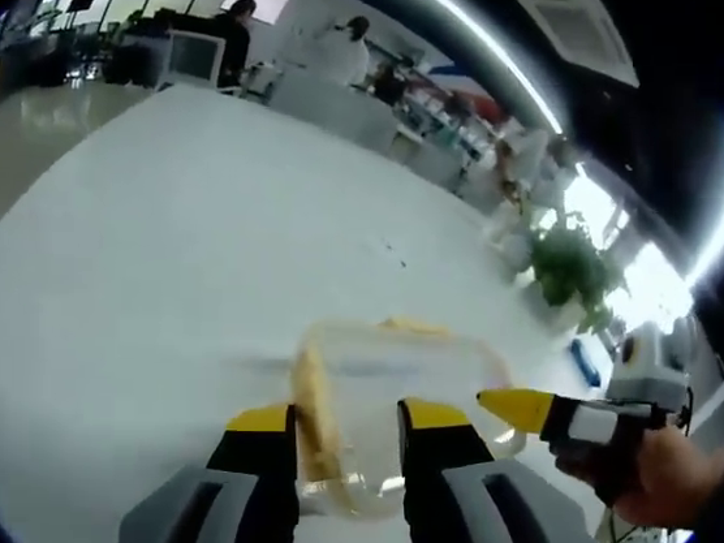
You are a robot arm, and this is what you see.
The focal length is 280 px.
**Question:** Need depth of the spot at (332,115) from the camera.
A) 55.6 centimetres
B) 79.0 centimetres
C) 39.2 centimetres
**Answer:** B)

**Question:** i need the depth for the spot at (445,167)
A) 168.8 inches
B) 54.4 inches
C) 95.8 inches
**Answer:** C)

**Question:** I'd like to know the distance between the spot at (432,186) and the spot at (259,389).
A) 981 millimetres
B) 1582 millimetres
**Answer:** A)

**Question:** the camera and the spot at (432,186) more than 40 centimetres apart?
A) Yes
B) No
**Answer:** A)

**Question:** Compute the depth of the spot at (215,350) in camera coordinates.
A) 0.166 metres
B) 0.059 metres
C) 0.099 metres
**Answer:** A)

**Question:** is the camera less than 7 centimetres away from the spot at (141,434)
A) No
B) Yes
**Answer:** A)

